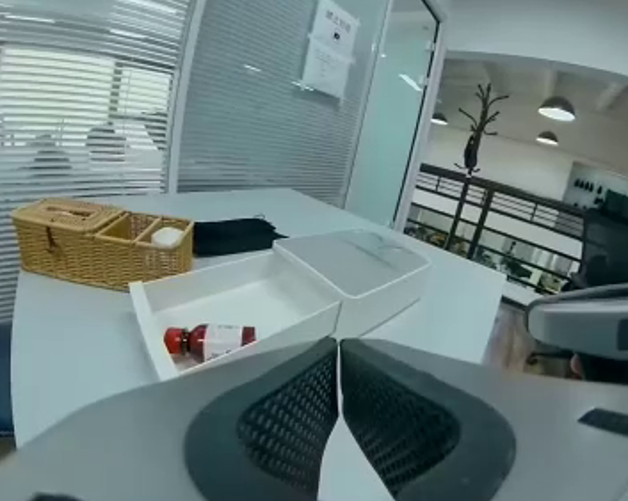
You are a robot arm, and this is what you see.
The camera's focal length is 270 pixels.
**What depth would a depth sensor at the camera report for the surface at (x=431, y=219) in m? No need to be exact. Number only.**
2.89

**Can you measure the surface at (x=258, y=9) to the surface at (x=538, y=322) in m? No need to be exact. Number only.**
1.18

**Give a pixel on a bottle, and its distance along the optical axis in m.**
(x=209, y=341), 0.28m

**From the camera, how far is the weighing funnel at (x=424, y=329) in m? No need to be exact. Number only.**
Not in view.

